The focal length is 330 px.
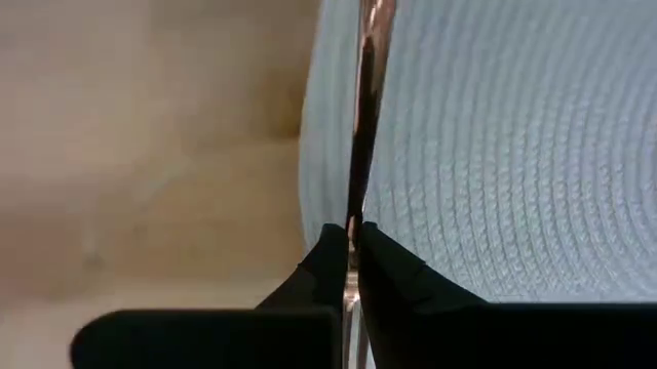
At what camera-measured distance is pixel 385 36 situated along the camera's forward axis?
105mm

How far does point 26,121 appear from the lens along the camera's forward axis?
0.336 ft

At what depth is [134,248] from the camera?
11.6 centimetres

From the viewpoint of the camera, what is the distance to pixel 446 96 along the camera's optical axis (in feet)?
0.367

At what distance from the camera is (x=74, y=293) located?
0.388 ft

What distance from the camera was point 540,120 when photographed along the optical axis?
0.116 meters

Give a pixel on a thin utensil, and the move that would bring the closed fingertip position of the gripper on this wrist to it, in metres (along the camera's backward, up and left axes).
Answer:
[361, 133], offset (-0.003, 0.035, -0.001)

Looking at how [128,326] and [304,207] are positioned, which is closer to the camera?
[128,326]

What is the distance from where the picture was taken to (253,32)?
102 millimetres

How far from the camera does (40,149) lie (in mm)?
105

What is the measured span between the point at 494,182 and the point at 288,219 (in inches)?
2.97

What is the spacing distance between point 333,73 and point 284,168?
0.035 metres

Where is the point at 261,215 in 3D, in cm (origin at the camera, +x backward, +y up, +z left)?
(-11.7, -1.2, 2.3)

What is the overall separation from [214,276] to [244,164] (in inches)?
1.71

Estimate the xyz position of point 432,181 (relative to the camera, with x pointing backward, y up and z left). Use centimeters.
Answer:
(-11.9, 0.0, -3.8)

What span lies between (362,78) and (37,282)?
0.435ft

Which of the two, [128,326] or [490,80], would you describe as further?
[490,80]

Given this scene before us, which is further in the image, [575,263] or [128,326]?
[575,263]
